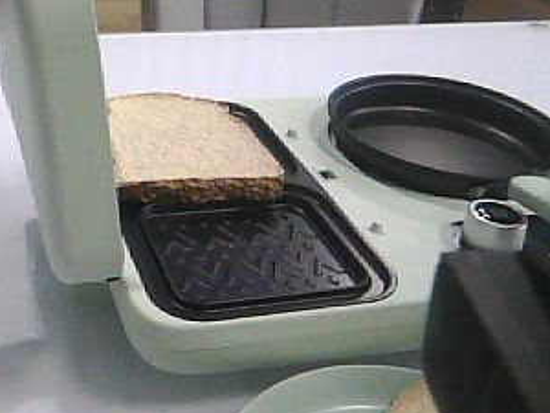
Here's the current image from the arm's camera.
[request] Roughly how far is the point at column 22, row 355 from the point at column 417, row 79 in the actual scene, in cm?
[reply] I get 37.8 cm.
[request] the depth at the point at column 417, row 79, in cm?
[reply] The camera is 71.2 cm from the point at column 417, row 79.
[request] Answer this for the image: the point at column 252, row 22 closer to the camera than the point at column 22, row 355?
[reply] nope
[request] Give the depth of the point at column 180, row 24 relative to the camera. Answer in cm.
[reply] Estimated at 136.6 cm.
[request] I'd like the distance from the camera to the point at column 462, row 349. Answer in cm.
[reply] Roughly 10.3 cm from the viewpoint.
